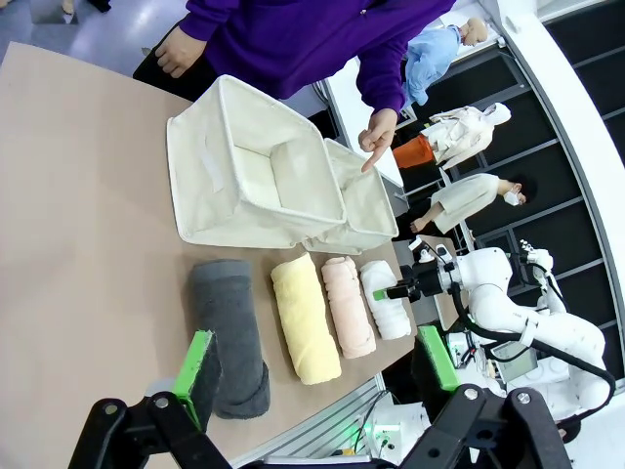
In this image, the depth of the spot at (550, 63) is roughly 322 centimetres.
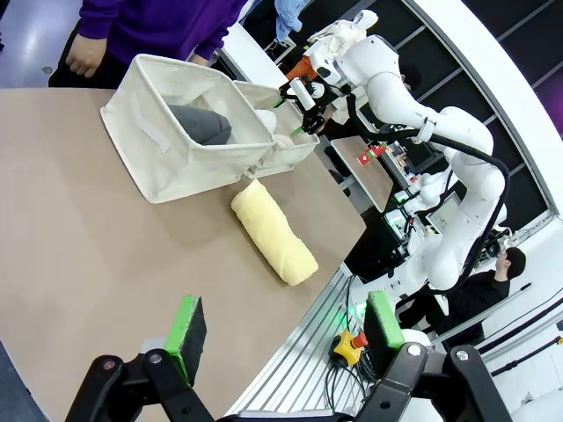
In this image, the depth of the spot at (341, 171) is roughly 259 centimetres.
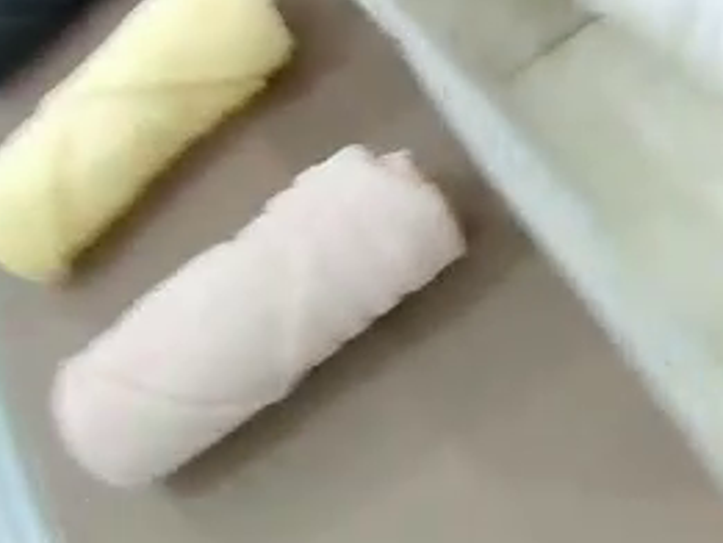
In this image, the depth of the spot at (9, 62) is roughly 67 centimetres.
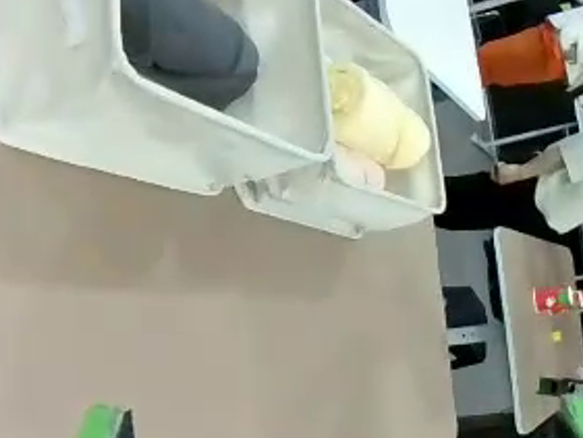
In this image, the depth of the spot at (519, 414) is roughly 209 centimetres.
